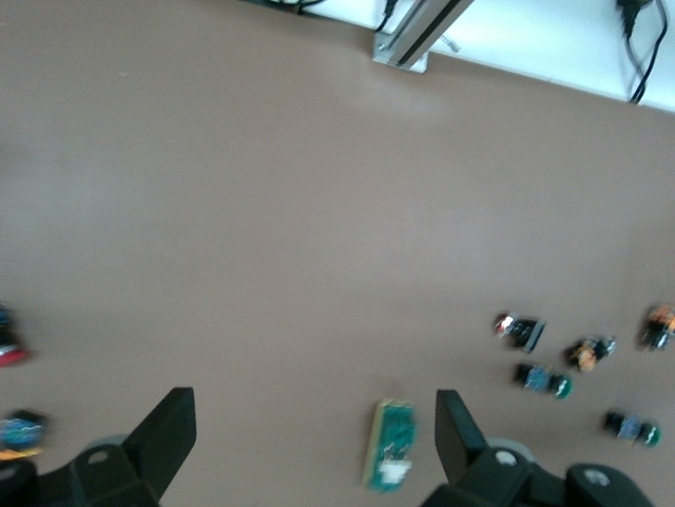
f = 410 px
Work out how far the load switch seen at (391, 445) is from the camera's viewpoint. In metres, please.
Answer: approximately 0.565 metres
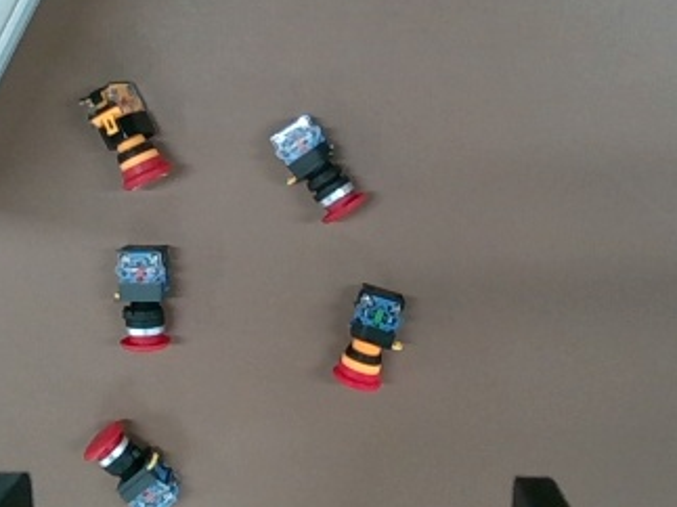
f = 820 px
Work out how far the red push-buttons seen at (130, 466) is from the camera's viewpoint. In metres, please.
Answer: approximately 0.650 metres
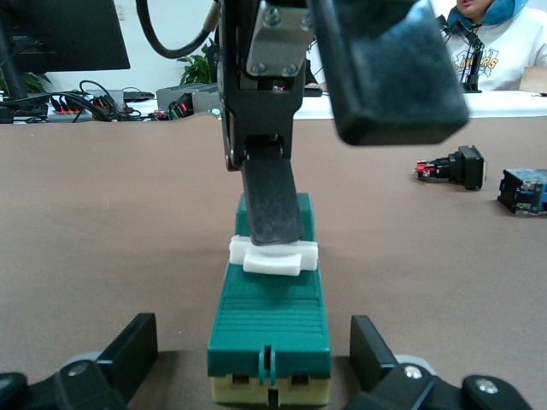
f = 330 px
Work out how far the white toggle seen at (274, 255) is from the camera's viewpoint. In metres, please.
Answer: approximately 0.146 metres
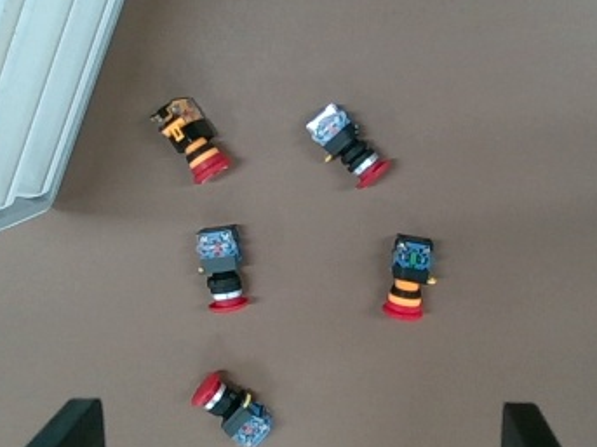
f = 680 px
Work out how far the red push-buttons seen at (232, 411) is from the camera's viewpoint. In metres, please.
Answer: approximately 0.677 metres
